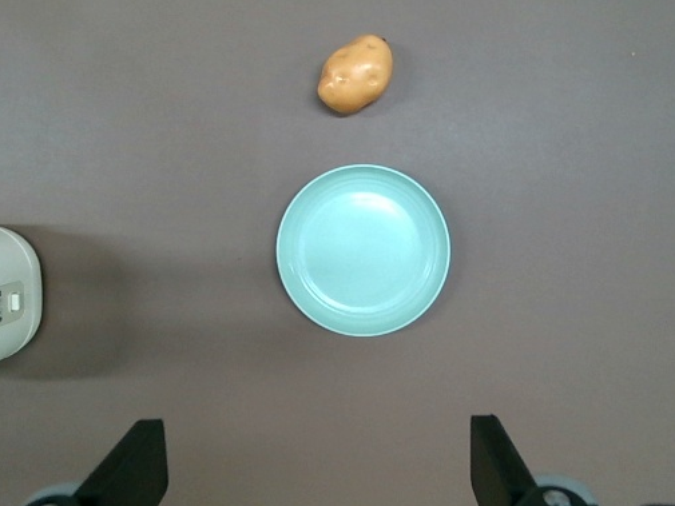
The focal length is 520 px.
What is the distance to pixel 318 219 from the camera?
1.966ft

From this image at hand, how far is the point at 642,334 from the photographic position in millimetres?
607

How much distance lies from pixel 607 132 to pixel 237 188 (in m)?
0.438

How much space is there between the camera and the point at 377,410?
63.2cm

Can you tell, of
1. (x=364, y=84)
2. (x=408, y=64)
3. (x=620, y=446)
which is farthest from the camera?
(x=620, y=446)

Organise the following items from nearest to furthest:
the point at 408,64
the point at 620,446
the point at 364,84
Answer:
the point at 364,84
the point at 408,64
the point at 620,446

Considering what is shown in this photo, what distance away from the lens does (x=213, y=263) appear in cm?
62.1

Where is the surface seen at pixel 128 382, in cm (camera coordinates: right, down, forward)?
(-25.4, 15.8, 64.1)

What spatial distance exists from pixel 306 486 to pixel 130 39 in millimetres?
577

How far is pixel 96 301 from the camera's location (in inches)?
24.87

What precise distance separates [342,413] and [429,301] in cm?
17.7

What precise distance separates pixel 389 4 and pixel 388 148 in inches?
6.47

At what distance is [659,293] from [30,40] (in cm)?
80.0

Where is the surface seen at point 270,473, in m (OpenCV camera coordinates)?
(-0.082, 0.273, 0.647)

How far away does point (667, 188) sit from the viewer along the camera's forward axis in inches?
23.06

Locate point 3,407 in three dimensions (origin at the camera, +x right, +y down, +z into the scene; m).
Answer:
(-0.411, 0.191, 0.651)

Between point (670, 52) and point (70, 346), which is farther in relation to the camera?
point (70, 346)

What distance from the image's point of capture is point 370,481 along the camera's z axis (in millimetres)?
643

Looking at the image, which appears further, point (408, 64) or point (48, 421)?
point (48, 421)

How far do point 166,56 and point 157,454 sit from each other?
0.557 m

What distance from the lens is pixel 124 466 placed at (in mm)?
117

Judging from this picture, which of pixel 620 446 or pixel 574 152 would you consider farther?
pixel 620 446

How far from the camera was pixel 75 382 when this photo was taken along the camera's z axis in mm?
644
